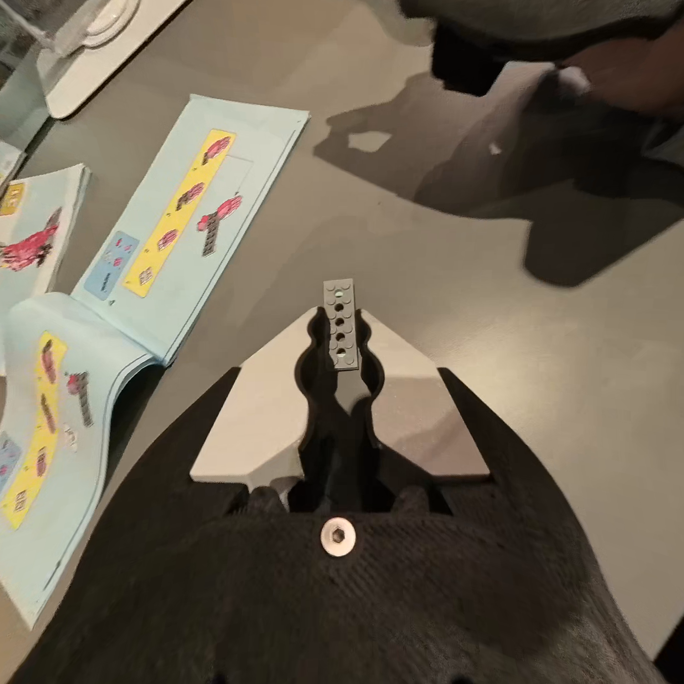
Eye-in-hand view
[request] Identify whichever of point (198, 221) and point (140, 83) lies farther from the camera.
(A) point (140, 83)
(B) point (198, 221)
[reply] A
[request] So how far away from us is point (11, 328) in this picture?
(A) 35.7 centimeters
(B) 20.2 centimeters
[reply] B
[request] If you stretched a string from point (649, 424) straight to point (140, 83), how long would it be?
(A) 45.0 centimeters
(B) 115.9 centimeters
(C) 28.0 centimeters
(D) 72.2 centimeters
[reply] A
